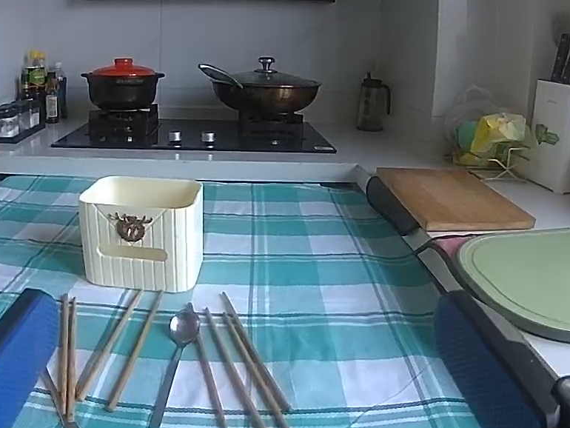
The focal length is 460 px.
Input: Given that the green cutting board seen at (557, 282) won't move, must the red-lidded pot seen at (123, 86) go left or right to reach it?
Output: Right.
Input: How must the green cutting board seen at (557, 282) translate in the camera frame (left/right, up/down, forward/back) to arrive where the wooden board seen at (453, 201) is? (in metres)
Output: Left 0.023 m, up 0.080 m, forward 0.287 m.
Input: In the image, to move the wooden board seen at (453, 201) to the wok seen at (264, 89), is the direction down or up?
Output: Up.
Input: to bring the red-lidded pot seen at (123, 86) to the green cutting board seen at (557, 282), closer to camera or farther from camera?
Output: Closer.
Input: Measured from the camera's view, what's the offset of the cream utensil holder seen at (142, 232) from the wooden board seen at (453, 201) in left/right, up/down and forward/back? (in metres)
Output: Left 0.503 m, down 0.019 m, back 0.168 m.
Input: Can you tell me if the red-lidded pot seen at (123, 86) is too wide for a gripper that opens to 0.3 m? Answer yes or no.
Output: No.
Input: The wooden board seen at (453, 201) is the target. Which way does the wok seen at (264, 89) have to move in the image to reach it, right or left?
Output: Right.
